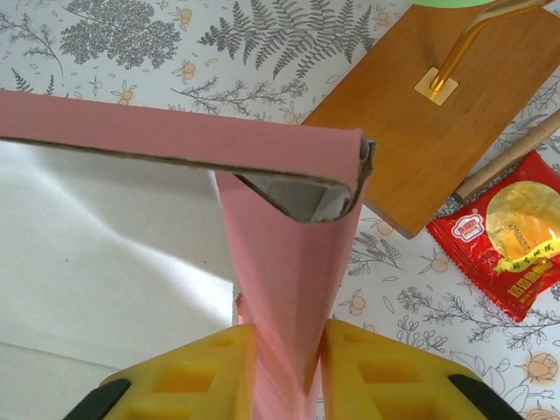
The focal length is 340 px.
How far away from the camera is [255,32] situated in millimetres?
310

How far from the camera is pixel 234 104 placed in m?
0.296

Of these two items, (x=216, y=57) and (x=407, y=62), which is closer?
(x=407, y=62)

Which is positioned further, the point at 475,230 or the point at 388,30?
the point at 388,30

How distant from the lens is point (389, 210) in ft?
0.809

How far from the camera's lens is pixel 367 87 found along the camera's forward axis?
26.9 centimetres

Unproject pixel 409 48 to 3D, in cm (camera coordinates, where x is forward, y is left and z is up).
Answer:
(27.3, -10.2, 13.0)

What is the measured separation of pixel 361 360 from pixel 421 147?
21.8cm

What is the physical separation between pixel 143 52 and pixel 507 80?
0.311 meters

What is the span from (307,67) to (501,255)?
0.698ft

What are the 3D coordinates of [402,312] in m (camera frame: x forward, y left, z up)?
(0.248, -0.087, -0.075)

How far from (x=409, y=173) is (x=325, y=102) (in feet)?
0.279

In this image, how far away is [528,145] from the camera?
0.821ft

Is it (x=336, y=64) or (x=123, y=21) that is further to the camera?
(x=123, y=21)

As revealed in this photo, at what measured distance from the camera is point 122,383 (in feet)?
0.206

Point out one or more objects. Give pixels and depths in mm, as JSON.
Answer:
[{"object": "wooden board", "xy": [420, 149], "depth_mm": 254}, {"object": "red-yellow packet", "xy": [507, 236], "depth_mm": 237}]

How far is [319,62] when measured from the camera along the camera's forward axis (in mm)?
297

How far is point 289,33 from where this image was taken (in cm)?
30.7
